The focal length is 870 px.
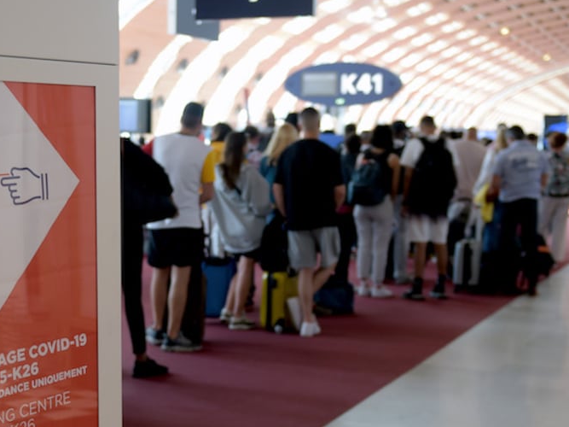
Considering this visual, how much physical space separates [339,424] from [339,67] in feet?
21.0

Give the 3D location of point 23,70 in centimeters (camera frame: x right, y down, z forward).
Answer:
(-59, -32, 194)

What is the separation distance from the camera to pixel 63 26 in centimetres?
203

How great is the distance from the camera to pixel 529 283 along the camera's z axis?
9.36 metres

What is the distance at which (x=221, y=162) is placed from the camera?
6.79m

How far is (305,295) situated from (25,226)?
5012 millimetres

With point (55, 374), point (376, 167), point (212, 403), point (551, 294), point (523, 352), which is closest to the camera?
point (55, 374)

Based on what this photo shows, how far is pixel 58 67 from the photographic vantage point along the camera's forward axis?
2.02m

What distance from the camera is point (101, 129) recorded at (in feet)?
7.03

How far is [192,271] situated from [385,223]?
288 centimetres

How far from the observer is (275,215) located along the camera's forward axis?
7179 millimetres

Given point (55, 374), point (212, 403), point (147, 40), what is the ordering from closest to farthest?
point (55, 374) → point (212, 403) → point (147, 40)

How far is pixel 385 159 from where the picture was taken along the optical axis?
316 inches

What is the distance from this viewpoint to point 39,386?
2039mm

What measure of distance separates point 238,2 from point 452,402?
2.90m

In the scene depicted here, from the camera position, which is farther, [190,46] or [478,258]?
[190,46]

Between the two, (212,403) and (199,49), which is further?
(199,49)

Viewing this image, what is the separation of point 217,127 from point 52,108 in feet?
19.4

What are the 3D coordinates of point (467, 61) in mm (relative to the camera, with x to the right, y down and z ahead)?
(13311, -11101, 65631)

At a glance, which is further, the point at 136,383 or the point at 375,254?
the point at 375,254

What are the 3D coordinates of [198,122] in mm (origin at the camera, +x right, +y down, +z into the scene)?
(-576, -607, 5803)

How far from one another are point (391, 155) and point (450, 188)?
2.14 feet

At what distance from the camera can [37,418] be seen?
2.04m
